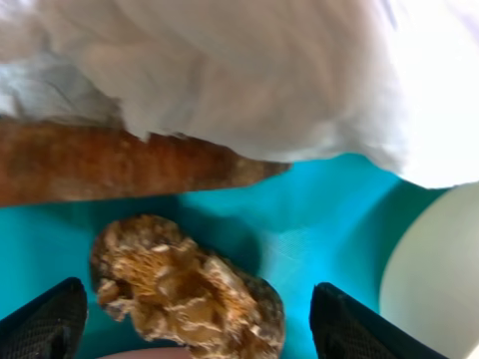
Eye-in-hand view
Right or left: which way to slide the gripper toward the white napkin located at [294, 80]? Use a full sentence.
Relative to the end effector, the white napkin located at [294, 80] falls on the right.

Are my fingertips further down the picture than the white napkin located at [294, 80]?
Yes.

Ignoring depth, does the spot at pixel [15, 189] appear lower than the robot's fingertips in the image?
No.

